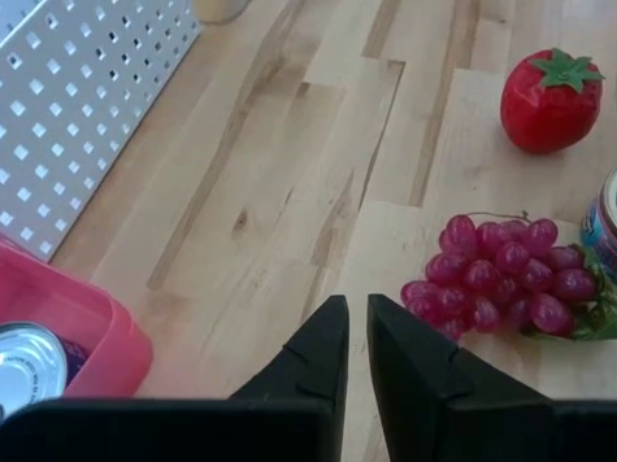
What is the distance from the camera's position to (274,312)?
11.00 inches

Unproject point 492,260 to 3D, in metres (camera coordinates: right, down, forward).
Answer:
(0.104, 0.016, 0.234)

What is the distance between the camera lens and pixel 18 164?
0.915ft

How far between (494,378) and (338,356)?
0.025 metres

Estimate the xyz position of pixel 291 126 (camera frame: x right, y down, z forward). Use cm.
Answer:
(-1.4, -9.0, 36.2)

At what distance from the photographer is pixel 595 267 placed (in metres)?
0.225

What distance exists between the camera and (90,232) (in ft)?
1.084

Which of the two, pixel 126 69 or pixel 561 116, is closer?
pixel 561 116

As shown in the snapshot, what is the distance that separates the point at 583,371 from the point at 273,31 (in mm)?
398

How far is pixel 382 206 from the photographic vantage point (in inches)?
12.23

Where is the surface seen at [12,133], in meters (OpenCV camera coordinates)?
(-0.188, -0.062, 0.271)

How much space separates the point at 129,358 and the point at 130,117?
22.2 centimetres

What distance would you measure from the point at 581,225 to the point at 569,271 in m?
0.076

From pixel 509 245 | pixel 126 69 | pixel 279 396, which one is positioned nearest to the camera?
pixel 279 396

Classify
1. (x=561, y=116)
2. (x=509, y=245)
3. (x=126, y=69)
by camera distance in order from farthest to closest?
1. (x=126, y=69)
2. (x=561, y=116)
3. (x=509, y=245)

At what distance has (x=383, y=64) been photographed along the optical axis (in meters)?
0.389

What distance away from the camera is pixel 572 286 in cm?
22.1

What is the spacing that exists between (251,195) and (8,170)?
159 mm

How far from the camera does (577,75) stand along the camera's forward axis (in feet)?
0.892

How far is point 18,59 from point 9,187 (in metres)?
0.081

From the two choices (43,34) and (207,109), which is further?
(207,109)

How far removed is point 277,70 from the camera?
15.76 inches

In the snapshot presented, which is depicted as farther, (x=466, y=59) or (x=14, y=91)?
(x=466, y=59)
